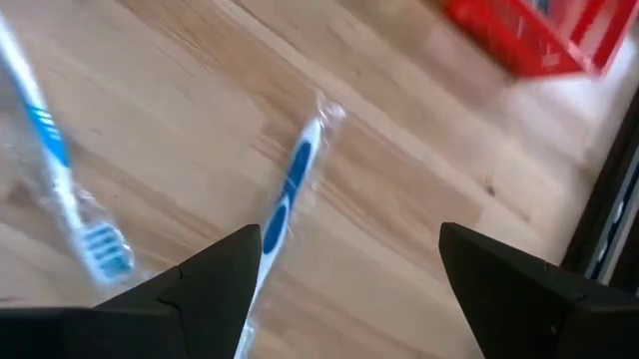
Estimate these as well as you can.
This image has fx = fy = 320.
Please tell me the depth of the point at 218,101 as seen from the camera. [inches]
7.8 in.
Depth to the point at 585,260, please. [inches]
10.2 in.
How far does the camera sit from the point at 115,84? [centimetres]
18.3 cm.
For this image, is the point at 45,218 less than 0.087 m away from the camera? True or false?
False.
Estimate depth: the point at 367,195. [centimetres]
22.2 cm.
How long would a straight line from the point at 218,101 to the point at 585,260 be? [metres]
0.307 m.
